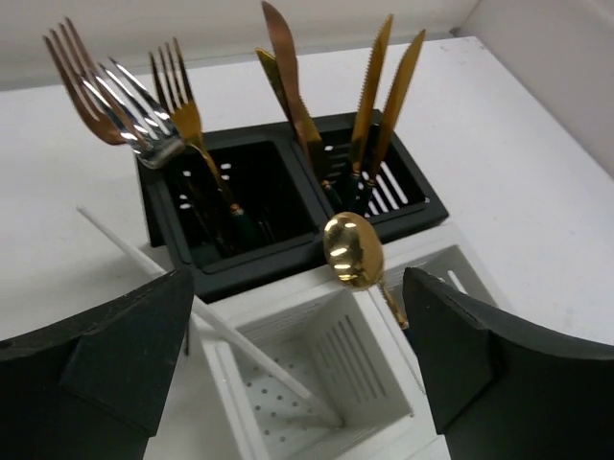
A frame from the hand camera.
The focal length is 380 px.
- Give the depth of the point at (111, 381) relative to the camera.
- Around 9 cm
- Give the depth of the point at (528, 407) relative to the camera.
- Around 6 cm
- Give the depth of the point at (389, 384) relative to the camera.
- Around 20 cm
